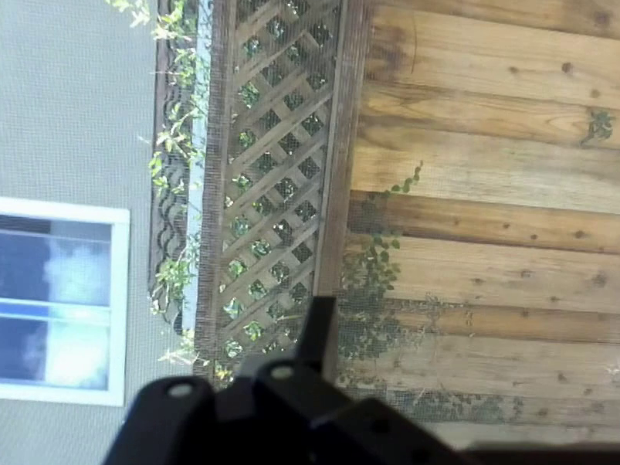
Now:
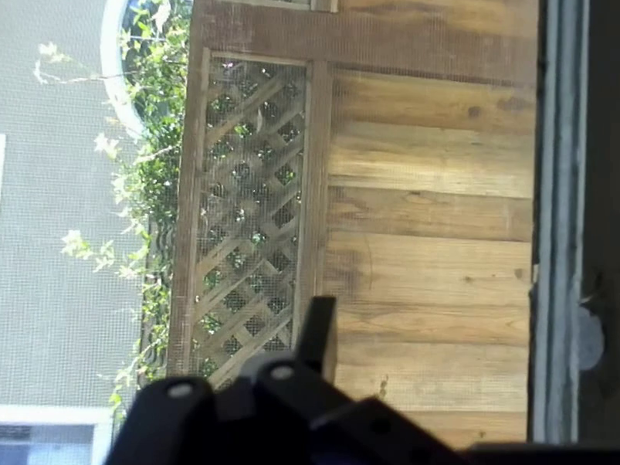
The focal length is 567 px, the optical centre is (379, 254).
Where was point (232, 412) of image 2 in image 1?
on the gripper
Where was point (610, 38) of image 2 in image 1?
out of view
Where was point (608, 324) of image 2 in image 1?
moved
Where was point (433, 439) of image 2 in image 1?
on the gripper
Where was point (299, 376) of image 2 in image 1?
on the gripper
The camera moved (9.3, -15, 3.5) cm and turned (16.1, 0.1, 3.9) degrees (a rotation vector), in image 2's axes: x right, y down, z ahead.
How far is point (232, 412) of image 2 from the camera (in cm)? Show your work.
Match in image 1: it moves with the camera, so can't triangulate
Estimated depth ~ 11.5 cm
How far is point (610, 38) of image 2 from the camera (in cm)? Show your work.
Match in image 1: out of view, so can't triangulate
Estimated depth ~ 18.5 cm
